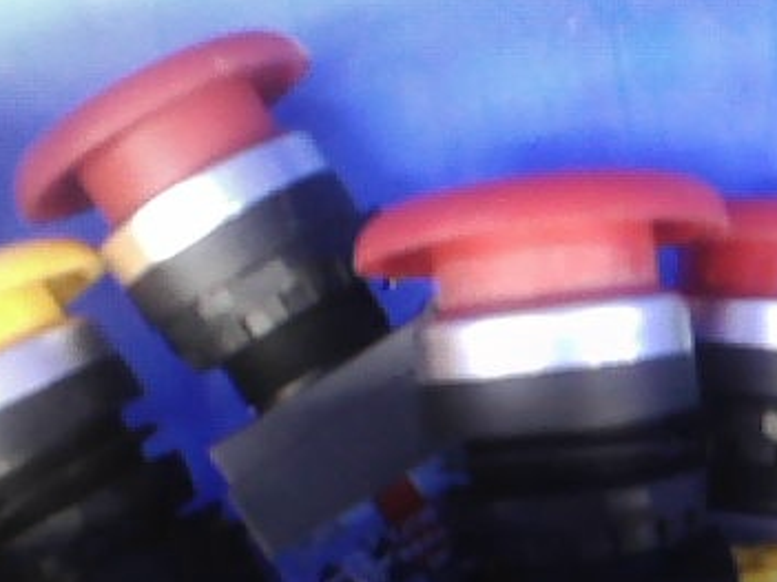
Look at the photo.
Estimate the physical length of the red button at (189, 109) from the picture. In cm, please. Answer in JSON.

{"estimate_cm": 3.7}

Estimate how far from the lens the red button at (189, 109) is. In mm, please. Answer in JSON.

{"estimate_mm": 119}

